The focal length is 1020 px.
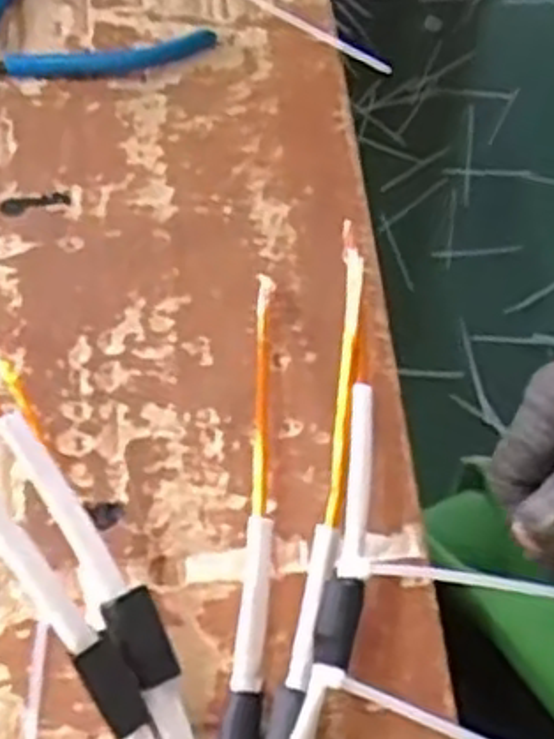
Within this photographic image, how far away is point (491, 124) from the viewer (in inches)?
52.83

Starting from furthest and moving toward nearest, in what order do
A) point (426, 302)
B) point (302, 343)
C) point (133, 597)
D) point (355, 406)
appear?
point (426, 302), point (302, 343), point (355, 406), point (133, 597)

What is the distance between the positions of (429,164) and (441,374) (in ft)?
0.971

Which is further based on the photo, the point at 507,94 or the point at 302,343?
the point at 507,94

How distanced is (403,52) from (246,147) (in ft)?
3.153

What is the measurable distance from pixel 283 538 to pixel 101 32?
27.4 cm

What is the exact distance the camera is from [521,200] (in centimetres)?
129.5

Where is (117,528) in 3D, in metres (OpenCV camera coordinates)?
(-0.065, 0.064, 0.422)

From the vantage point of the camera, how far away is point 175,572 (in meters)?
0.415

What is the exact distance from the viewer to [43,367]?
0.450 meters

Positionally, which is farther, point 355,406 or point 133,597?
point 355,406

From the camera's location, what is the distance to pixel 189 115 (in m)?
0.490

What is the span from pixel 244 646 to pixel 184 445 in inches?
3.44

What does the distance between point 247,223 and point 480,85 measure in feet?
3.233

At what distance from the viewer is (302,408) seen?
43.4 centimetres

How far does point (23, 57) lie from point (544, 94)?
1.006 meters

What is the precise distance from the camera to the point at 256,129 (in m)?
0.483

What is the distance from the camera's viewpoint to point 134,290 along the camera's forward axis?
457mm

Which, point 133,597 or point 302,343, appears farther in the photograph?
point 302,343

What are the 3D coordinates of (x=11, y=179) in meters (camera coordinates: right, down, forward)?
(-0.127, -0.092, 0.484)

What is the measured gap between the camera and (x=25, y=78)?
0.502 meters

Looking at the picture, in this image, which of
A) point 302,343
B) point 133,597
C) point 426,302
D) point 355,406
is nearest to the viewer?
point 133,597

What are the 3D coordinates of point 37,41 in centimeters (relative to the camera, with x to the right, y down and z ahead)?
(-12.3, -16.8, 51.3)
